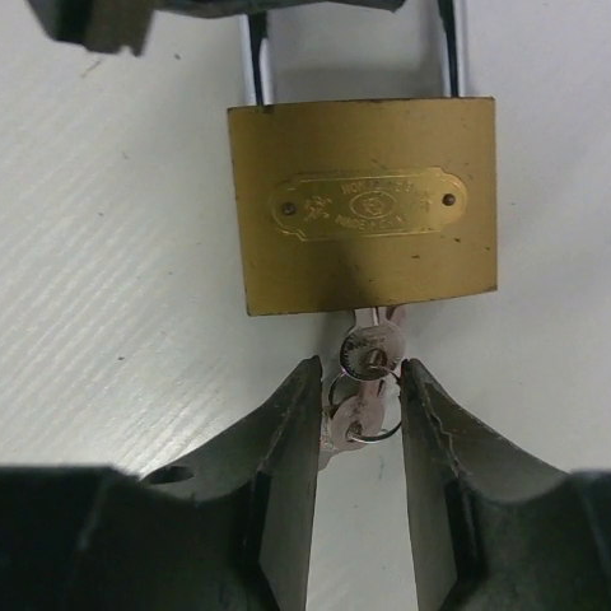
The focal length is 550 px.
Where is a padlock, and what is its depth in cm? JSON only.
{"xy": [367, 172], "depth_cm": 13.1}
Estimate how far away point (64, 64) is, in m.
0.133
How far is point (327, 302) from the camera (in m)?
0.137
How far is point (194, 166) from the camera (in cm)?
14.2
